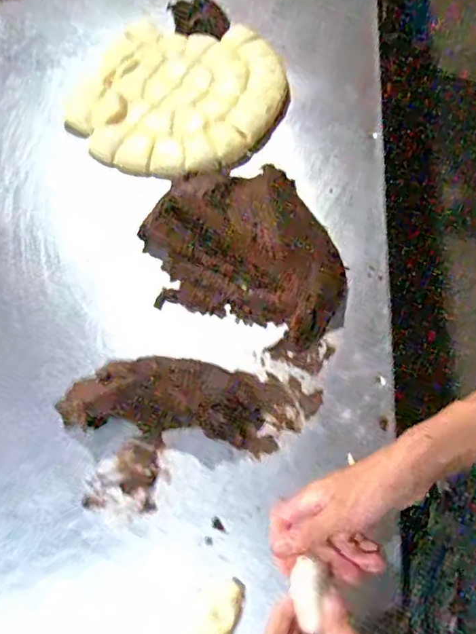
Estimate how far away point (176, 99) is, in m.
0.825
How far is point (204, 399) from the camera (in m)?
0.633
